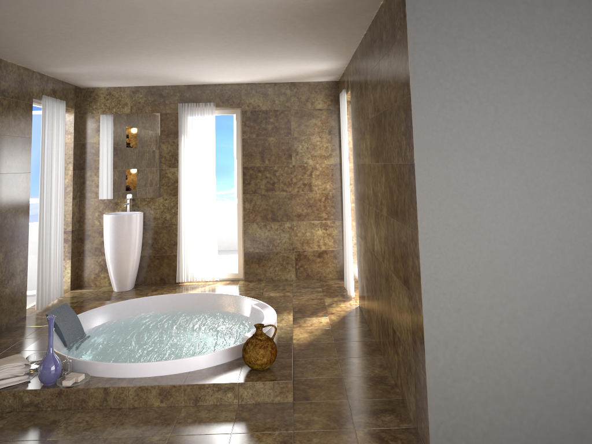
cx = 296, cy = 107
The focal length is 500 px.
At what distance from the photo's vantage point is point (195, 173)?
633cm

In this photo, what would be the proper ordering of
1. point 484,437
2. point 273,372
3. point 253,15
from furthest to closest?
1. point 253,15
2. point 273,372
3. point 484,437

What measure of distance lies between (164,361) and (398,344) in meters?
1.49

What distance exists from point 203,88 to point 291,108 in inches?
46.2

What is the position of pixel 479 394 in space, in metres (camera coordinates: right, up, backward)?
(0.91, -1.42, -2.47)

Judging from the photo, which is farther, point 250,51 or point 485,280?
point 250,51

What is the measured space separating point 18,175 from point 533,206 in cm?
462

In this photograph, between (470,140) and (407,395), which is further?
(407,395)

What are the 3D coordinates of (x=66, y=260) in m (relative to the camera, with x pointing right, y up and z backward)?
(-2.77, -1.85, -6.04)

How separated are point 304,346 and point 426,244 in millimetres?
1955

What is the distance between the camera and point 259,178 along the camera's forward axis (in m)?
6.36

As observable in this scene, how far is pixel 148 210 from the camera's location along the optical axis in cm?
631

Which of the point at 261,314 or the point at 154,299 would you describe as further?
the point at 154,299

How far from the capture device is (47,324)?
4.73m

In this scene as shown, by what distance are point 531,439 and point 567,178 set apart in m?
1.29

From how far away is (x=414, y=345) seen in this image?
2710mm

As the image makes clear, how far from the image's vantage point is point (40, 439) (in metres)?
2.70

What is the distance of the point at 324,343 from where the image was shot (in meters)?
4.02

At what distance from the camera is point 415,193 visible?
2.58 m

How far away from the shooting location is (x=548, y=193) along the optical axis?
2.58 metres

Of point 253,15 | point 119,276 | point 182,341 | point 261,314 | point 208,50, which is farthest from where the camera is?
point 119,276

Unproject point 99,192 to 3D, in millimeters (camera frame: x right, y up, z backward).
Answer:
(-2490, -1084, -6320)

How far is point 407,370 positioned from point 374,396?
1.17 ft
